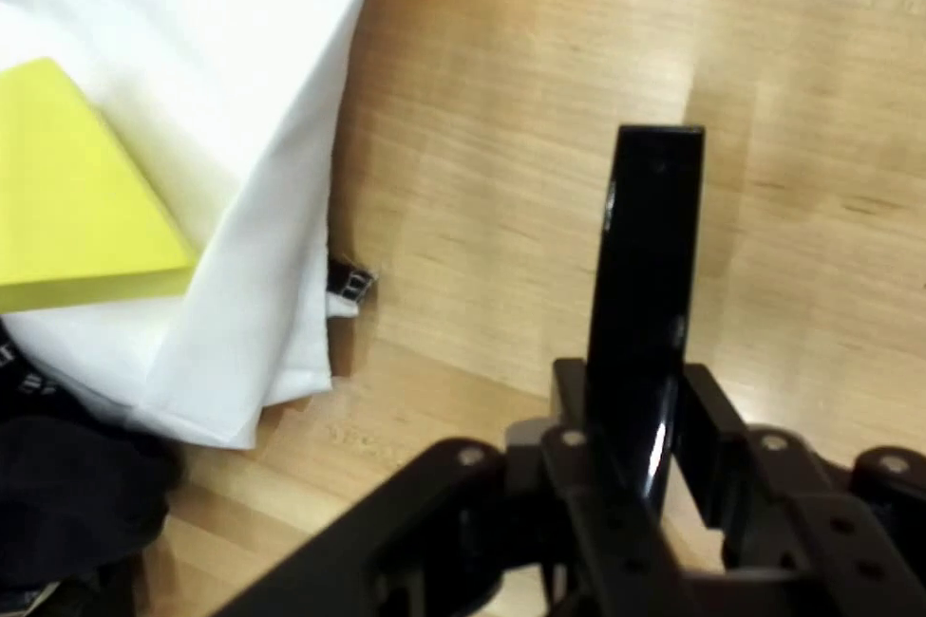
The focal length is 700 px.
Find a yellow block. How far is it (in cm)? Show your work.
Location: (26, 194)
Edges: (25, 63), (52, 307)
Size in pixels = √((52 − 25)² + (307 − 63)²) = 245 px
Actual size ≈ 7.0 cm
Depth = focal length × actual size ÷ size in pixels = 700 × 7.0 ÷ 245 = 20.0 cm
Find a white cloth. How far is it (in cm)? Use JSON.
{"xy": [274, 223], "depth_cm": 19.7}
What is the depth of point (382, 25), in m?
0.21
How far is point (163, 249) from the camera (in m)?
0.20
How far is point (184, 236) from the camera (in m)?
0.23
